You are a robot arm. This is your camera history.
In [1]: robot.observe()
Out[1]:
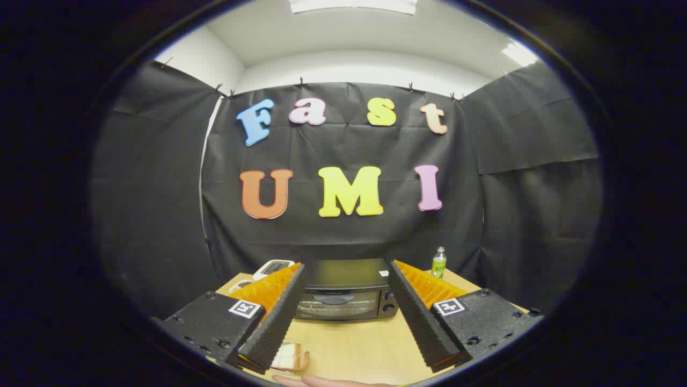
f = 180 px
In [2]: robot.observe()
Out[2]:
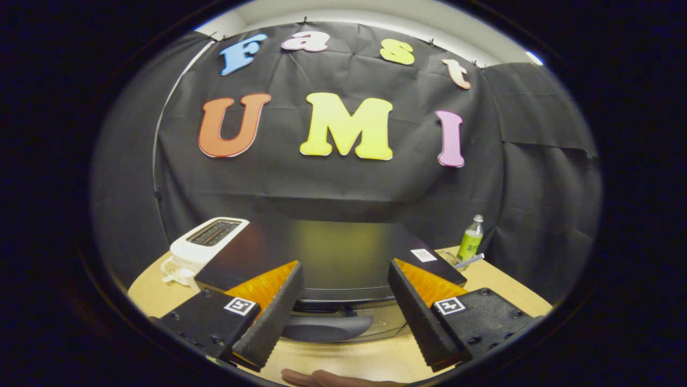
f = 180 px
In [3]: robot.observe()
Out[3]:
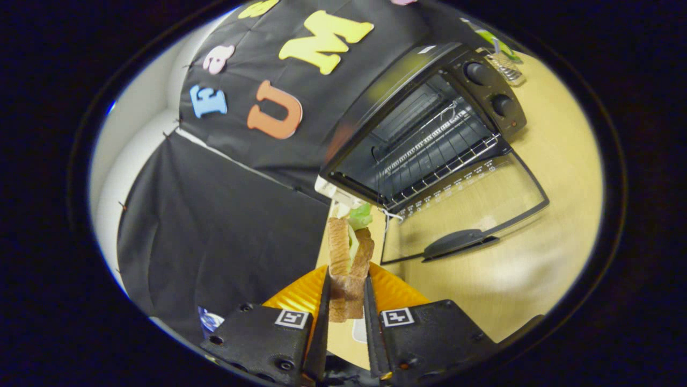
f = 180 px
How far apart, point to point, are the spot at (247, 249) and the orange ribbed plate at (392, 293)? Roughly 89.9 centimeters.
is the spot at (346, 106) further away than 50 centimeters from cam yes
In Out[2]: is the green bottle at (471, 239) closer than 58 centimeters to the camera yes
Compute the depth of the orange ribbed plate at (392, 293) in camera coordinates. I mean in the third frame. It's 9.3 centimeters away.
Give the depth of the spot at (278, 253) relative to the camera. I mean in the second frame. It's 20.6 centimeters away.
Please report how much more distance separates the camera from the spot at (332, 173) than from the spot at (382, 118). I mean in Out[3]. Around 10.0 centimeters, I think.
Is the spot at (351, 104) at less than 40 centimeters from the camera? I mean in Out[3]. no
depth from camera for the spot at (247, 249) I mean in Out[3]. 77.2 centimeters from the camera.
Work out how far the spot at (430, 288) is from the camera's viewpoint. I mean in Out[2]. I'd say 9.0 centimeters.
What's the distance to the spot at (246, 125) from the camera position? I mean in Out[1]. The camera is 94.3 centimeters from the spot at (246, 125).
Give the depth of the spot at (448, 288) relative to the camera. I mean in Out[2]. It's roughly 8.5 centimeters from the lens.
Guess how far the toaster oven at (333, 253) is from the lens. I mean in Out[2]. Roughly 22.5 centimeters from the viewpoint.
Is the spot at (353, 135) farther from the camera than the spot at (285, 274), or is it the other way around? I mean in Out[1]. The spot at (353, 135) is the farther one.
